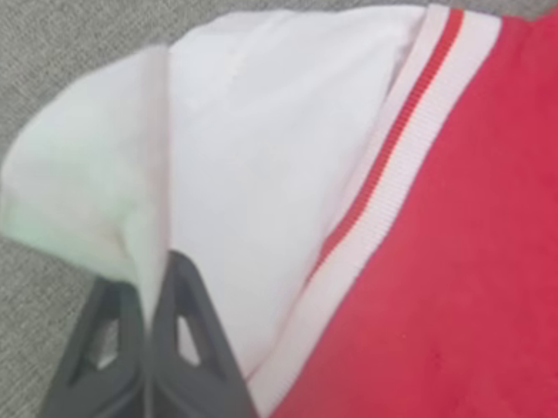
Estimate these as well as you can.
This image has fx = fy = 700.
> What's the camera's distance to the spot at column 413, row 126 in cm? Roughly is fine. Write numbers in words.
Twenty centimetres.
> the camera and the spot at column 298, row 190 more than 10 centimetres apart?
Yes.
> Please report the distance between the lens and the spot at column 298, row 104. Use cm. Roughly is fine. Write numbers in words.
Nineteen centimetres.
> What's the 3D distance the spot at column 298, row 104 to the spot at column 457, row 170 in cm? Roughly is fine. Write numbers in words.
Five centimetres.
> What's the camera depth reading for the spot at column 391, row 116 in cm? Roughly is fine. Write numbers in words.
Nineteen centimetres.
